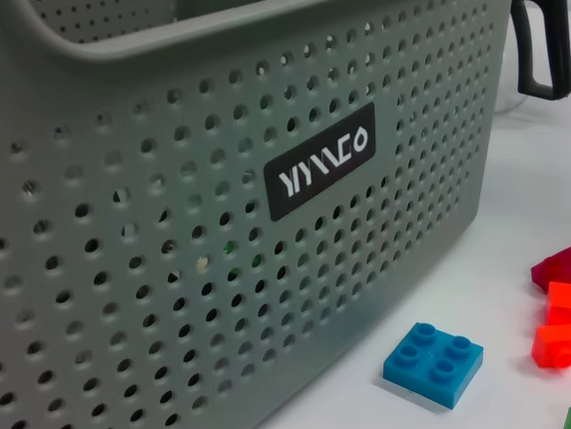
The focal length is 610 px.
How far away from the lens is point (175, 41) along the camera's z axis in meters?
0.144

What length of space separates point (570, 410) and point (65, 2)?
0.349 metres

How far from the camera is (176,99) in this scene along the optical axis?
6.14 inches

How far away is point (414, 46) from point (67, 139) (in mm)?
144

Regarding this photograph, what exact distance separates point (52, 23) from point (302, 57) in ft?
0.828

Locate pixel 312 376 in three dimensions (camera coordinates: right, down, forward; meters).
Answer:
(0.011, 0.067, 0.250)

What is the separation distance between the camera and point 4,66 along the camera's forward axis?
0.122 meters

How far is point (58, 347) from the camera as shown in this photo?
0.157m

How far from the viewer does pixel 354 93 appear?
0.696ft

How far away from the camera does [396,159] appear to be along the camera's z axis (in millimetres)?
246

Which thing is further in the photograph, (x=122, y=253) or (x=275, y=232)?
(x=275, y=232)

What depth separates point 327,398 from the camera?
25.4 centimetres

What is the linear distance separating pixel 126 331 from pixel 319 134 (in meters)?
0.087

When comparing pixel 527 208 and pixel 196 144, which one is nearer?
pixel 196 144

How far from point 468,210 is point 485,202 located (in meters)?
0.060

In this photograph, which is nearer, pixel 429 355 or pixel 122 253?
pixel 122 253

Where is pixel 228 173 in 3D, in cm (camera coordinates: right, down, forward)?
(-1.7, -1.2, 17.8)

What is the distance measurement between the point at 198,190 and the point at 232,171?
0.013 m

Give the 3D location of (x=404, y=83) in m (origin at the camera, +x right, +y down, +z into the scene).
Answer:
(0.046, -0.050, 0.233)

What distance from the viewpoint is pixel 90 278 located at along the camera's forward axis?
15.7 cm

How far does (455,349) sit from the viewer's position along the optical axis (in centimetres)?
25.6

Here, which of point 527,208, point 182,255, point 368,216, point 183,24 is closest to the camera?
point 183,24

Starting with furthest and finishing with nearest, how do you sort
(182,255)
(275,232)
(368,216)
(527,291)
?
(527,291) > (368,216) > (275,232) > (182,255)
